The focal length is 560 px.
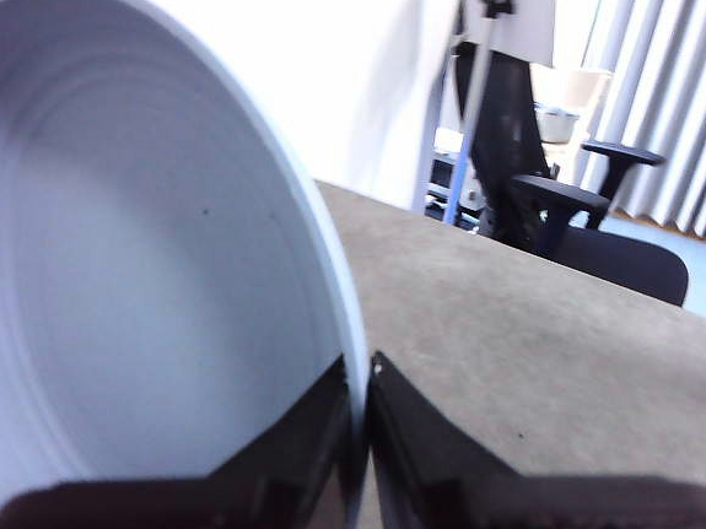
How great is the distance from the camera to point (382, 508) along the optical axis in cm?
11.1

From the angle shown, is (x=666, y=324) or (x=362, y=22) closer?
(x=666, y=324)

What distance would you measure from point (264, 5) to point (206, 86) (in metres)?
0.768

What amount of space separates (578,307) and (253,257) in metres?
0.658

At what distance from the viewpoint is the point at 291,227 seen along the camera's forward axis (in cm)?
13.9

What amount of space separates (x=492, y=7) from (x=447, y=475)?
3.536 ft

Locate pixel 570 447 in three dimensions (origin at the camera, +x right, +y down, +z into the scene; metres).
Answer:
(0.198, 0.166, 0.508)

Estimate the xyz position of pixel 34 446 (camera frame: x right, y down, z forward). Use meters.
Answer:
(-0.113, 0.064, 0.201)

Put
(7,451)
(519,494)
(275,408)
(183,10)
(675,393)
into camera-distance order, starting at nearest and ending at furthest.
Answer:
(519,494), (275,408), (7,451), (675,393), (183,10)

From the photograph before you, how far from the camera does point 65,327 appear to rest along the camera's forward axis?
0.193 m

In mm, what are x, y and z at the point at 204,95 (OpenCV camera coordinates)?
(-37, -43, 141)

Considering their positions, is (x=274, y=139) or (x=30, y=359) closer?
(x=274, y=139)

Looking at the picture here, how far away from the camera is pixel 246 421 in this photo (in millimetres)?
168

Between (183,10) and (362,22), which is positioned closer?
(183,10)

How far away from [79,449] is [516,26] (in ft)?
3.389

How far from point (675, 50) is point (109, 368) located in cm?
340.9

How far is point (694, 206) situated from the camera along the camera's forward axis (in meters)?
3.103

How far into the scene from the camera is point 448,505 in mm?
62

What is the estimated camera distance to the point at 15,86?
16.9 centimetres

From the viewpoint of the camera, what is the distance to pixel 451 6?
1.374 m

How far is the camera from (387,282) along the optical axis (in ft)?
2.368

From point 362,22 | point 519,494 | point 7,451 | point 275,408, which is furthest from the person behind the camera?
point 362,22

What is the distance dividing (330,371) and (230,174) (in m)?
0.061
